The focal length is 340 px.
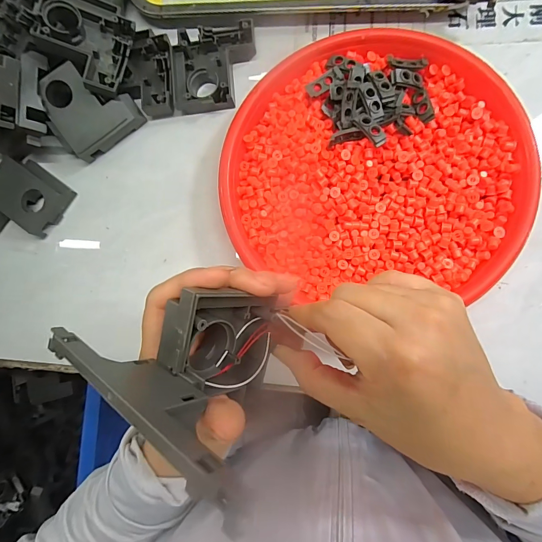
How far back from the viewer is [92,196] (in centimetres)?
34.9

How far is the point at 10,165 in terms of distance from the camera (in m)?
0.34

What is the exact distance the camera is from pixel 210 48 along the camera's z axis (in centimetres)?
33.8

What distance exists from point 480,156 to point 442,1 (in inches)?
5.84

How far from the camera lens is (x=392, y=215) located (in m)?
0.29

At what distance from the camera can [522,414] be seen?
165 millimetres

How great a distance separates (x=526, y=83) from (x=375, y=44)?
14.5 cm

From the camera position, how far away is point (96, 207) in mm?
347

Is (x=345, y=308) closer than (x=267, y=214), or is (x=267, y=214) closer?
(x=345, y=308)

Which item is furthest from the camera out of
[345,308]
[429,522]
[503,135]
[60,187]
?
[60,187]

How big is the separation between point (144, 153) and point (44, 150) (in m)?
0.11

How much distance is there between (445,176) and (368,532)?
0.26 m

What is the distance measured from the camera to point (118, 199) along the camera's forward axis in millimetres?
343

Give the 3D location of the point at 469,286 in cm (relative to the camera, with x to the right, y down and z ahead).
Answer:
(16.0, 1.3, 27.1)

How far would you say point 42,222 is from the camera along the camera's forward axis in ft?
1.10

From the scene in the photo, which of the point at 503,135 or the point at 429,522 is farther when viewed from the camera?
the point at 503,135

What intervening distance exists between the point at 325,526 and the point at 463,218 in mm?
247

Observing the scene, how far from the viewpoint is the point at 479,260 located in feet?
0.90

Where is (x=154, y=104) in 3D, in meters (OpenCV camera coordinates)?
(-0.119, -0.170, 0.344)

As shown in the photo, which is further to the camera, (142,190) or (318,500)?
(142,190)

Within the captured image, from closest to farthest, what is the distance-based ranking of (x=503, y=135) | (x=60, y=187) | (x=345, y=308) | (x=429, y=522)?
1. (x=345, y=308)
2. (x=429, y=522)
3. (x=503, y=135)
4. (x=60, y=187)

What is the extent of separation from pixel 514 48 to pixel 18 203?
49.1cm

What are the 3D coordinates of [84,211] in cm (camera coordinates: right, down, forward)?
(-19.4, -6.2, 35.0)
